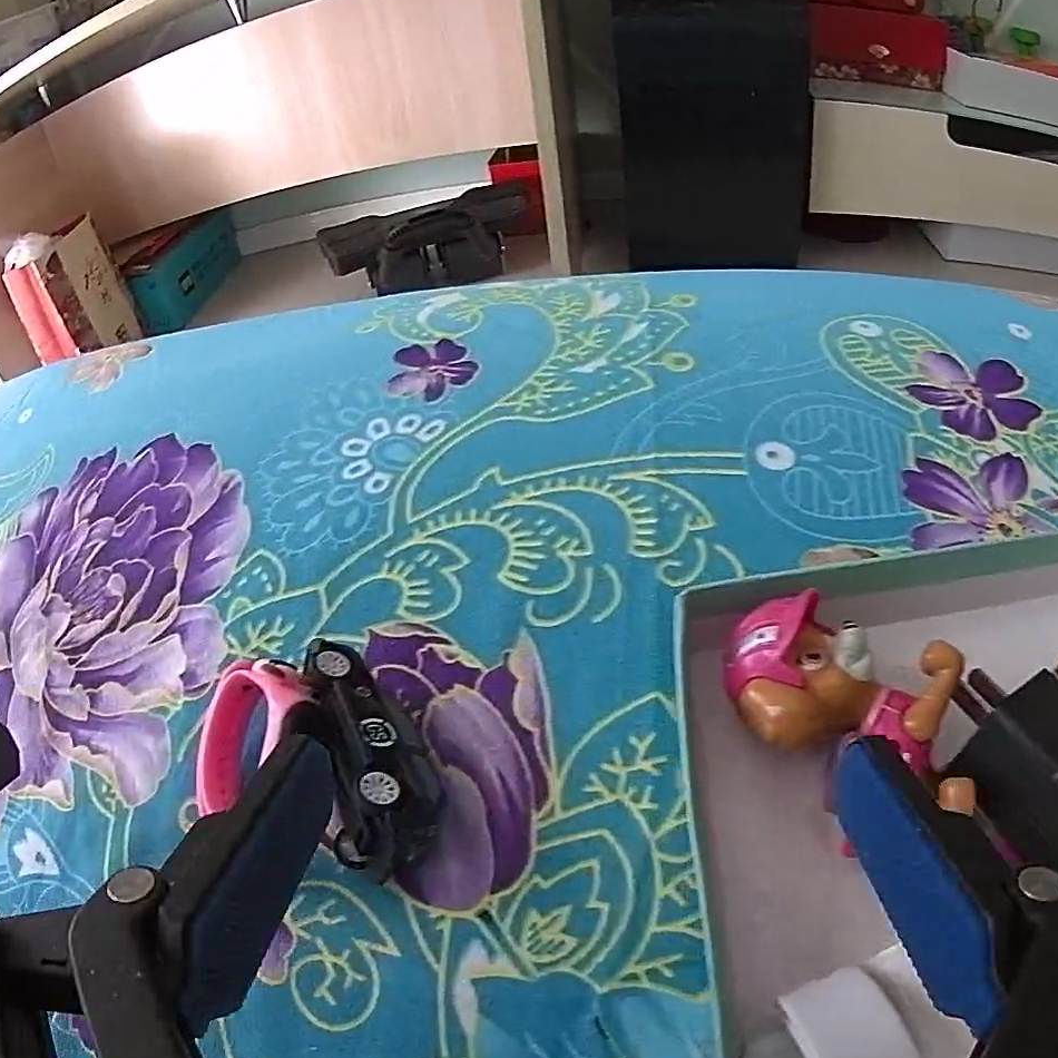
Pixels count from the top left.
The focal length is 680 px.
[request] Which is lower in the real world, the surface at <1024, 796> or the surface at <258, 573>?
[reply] The surface at <258, 573>.
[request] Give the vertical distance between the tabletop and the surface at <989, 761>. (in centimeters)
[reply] 2.9 cm.
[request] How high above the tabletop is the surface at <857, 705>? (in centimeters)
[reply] 2.8 cm.
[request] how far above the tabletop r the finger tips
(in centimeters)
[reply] 5.9 cm.
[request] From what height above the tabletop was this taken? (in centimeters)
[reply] 18.4 cm.
